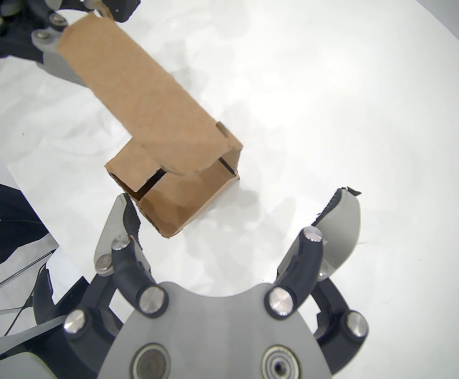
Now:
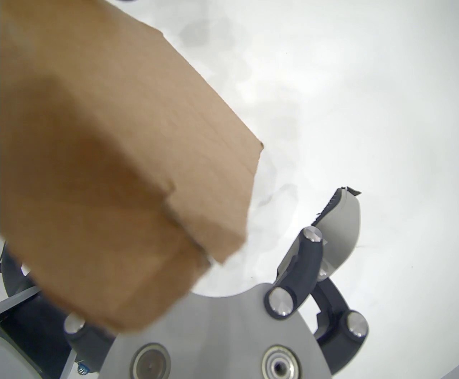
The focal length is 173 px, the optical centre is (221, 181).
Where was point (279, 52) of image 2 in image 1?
[261, 89]
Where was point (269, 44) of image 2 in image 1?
[253, 85]
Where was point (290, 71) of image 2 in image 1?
[272, 102]
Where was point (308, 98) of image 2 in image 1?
[289, 120]
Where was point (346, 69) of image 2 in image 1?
[317, 93]
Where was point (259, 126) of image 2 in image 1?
[253, 146]
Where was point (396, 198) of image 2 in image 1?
[386, 193]
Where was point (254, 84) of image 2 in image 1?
[245, 116]
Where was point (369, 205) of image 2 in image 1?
[360, 202]
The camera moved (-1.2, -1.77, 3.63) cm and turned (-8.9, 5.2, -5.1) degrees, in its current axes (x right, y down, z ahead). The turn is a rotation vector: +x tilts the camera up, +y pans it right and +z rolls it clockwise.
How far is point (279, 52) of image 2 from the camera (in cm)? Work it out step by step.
In image 1: (261, 89)
Lens distortion: too large to triangulate
Depth ≈ 15.4 cm
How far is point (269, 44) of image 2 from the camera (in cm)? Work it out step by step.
In image 1: (253, 85)
Lens distortion: too large to triangulate
Depth ≈ 15.3 cm
